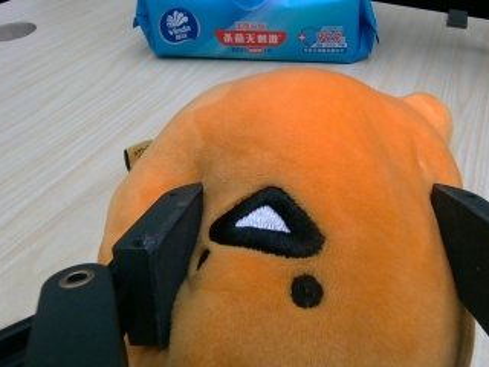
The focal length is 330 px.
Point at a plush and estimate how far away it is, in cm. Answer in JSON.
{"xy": [317, 288], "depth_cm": 6.8}
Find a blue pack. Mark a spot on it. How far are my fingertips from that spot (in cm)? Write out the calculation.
Where the fingertips would meet: pixel (315, 205), depth ≈ 11.4 cm
Blue pack: pixel (320, 31), depth ≈ 28.2 cm
Forward = object depth − fingertip depth = 28.2 − 11.4 = 16.8 cm
Right of the fingertips ≈ 1.8 cm
Down from the fingertips ≈ -13.7 cm
Straight-line distance = √(forward² + right² + down²) = √(16.8² + 1.8² + (-13.7)²) = 21.8 cm
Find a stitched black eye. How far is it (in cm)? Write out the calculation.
Pixel: (268, 225)
Edge pixels: (227, 211), (319, 229)
Size in the image = √((319 − 227)² + (229 − 211)²) = 94 px
True size ≈ 2.2 cm
Depth = focal length × true size / size in the image = 330 × 2.2 / 94 = 7.7 cm
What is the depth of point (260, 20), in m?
0.28
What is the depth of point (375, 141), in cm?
8.6
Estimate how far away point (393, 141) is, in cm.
9.3
